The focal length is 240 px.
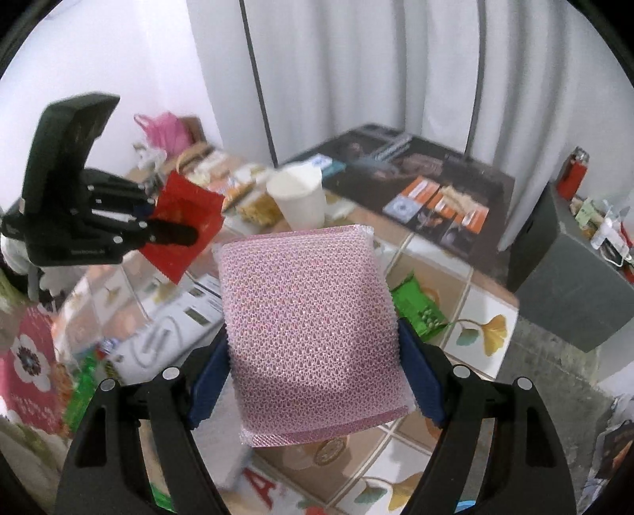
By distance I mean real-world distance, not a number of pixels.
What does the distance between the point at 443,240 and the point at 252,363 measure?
39.1cm

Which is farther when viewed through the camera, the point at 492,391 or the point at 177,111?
the point at 177,111

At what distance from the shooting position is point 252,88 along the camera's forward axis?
966 mm

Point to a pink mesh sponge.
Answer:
(309, 329)

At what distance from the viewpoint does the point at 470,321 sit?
236mm

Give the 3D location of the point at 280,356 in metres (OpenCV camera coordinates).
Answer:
(-0.015, 0.040, 0.099)

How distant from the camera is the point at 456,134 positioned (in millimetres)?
593

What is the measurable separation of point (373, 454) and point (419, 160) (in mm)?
628

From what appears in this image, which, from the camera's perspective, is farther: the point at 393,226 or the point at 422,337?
the point at 393,226

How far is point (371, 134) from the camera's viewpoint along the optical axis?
676 millimetres

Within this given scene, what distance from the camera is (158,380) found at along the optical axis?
6.7cm

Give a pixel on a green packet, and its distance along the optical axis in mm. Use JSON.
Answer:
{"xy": [416, 307], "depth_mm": 245}

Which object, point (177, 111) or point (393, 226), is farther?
point (177, 111)

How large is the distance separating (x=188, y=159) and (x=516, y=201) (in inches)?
54.30

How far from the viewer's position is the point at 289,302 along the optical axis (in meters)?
0.108

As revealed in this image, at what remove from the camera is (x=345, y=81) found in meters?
0.746

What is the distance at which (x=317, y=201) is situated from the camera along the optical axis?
12.11 inches

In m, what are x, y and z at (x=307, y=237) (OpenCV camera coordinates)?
(-0.004, -0.012, 0.122)

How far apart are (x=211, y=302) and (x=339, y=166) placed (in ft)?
1.473
